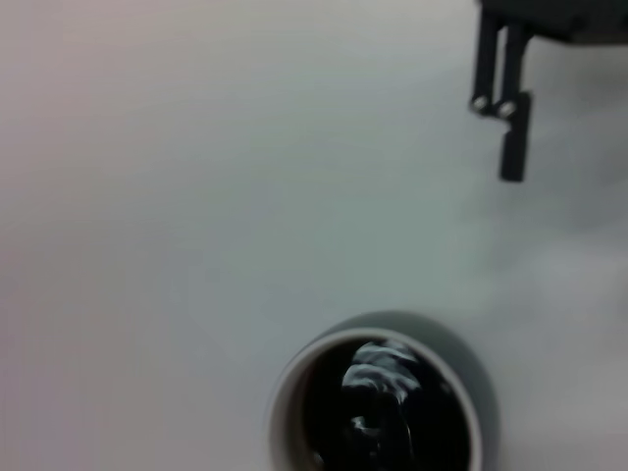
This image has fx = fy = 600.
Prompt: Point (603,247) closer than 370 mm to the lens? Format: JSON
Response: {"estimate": true}

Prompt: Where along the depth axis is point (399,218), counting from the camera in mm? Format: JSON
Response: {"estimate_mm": 272}

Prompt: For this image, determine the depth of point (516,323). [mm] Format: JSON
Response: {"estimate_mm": 253}

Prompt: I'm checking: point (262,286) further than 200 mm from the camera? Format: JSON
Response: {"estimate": true}

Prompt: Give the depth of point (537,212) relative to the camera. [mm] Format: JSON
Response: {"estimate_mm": 255}

